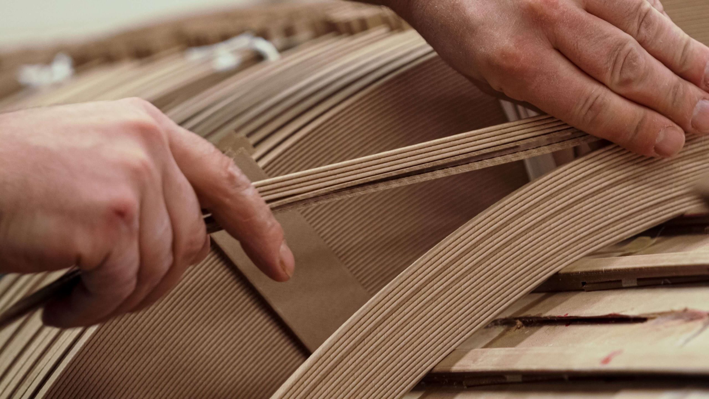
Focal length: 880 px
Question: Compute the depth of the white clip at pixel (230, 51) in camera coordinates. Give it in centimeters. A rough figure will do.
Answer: Approximately 54 cm.

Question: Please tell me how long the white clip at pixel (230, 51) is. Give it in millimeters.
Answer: Best guess, 55 mm.

